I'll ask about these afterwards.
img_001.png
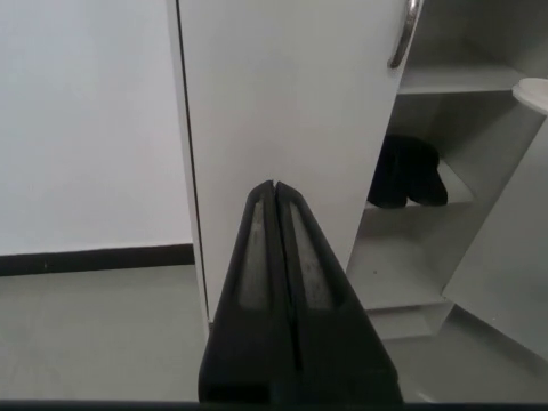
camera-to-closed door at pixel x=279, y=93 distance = 411 millimeters
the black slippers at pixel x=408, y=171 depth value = 708 millimeters
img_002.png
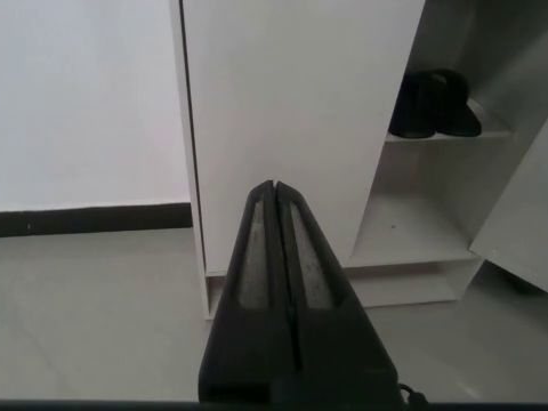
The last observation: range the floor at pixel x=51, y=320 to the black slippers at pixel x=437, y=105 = 781 millimeters
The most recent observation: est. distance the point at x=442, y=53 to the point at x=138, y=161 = 618 millimeters
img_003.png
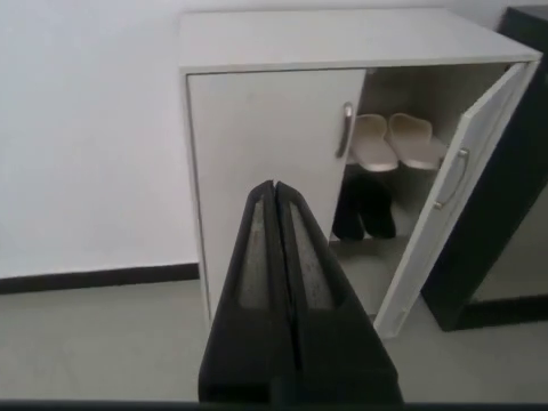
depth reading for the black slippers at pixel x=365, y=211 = 895 millimeters
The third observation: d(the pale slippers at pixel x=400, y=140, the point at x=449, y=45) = 195 millimeters
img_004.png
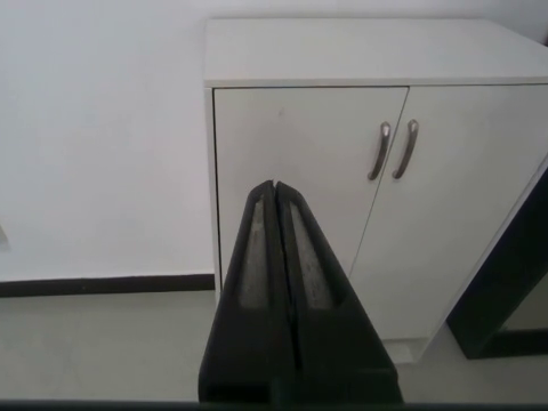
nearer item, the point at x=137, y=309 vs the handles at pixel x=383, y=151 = the handles at pixel x=383, y=151
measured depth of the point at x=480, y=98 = 501 millimeters
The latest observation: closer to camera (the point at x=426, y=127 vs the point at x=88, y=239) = the point at x=426, y=127
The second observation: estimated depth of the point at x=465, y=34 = 702 millimeters
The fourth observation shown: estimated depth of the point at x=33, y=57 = 640 millimeters
